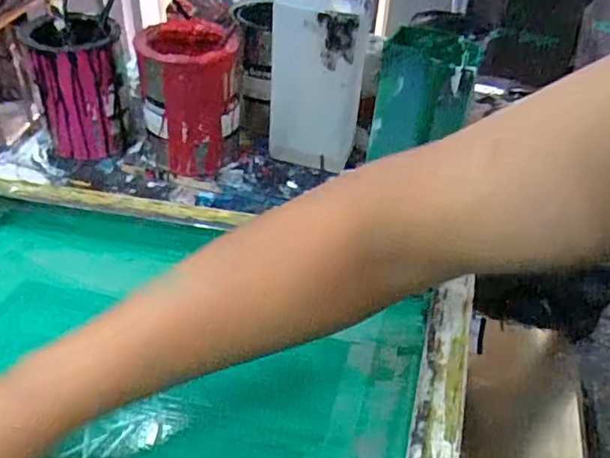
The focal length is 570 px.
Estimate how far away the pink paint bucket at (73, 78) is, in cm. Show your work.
Endpoints: (68, 12), (79, 163)
True span ≈ 18.1 cm
Span in pixels = √((79 − 68)² + (163 − 12)²) = 151 px
Depth = focal length × true span / span in pixels = 570 × 18.1 / 151 = 68.3 cm
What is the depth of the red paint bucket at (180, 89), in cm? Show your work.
Endpoints: (189, 18), (188, 177)
True span ≈ 18.3 cm
Span in pixels = √((189 − 188)² + (177 − 18)²) = 159 px
Depth = focal length × true span / span in pixels = 570 × 18.3 / 159 = 65.6 cm
